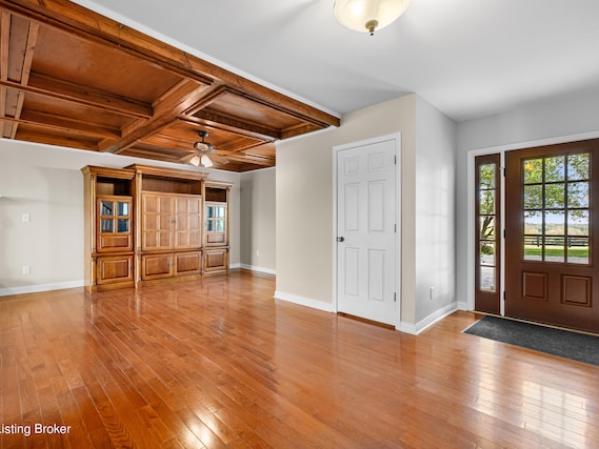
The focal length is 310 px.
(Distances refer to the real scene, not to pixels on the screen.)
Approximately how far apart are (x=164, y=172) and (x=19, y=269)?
9.13 feet

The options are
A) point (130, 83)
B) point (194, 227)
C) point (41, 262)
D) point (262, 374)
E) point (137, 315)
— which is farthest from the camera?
point (194, 227)

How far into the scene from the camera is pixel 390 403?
2.05 metres

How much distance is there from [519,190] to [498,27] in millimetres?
2263

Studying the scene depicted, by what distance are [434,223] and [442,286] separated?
2.76ft

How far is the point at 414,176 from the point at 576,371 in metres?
2.13

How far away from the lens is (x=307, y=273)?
14.5ft

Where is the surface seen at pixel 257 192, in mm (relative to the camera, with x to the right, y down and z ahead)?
(-1049, -780, 7523)

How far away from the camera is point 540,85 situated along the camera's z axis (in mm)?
3190

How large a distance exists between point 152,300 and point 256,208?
358cm

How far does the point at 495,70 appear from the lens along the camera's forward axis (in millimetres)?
2883

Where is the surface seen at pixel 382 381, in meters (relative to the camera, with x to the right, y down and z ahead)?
(0.62, 1.18, 2.33)

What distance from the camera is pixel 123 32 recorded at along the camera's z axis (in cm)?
212

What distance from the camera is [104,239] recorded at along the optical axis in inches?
204

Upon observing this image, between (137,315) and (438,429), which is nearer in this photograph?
(438,429)

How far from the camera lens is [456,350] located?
290cm

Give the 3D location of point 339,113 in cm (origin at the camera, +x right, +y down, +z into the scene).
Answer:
(51, -143, 395)

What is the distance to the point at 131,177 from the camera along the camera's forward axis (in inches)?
217

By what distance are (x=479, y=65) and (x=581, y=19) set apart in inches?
27.9

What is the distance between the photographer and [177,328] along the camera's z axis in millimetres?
3358

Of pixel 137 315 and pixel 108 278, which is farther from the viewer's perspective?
pixel 108 278

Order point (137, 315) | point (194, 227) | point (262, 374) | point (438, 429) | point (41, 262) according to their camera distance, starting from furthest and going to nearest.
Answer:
1. point (194, 227)
2. point (41, 262)
3. point (137, 315)
4. point (262, 374)
5. point (438, 429)

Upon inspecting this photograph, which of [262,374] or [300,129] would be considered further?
[300,129]
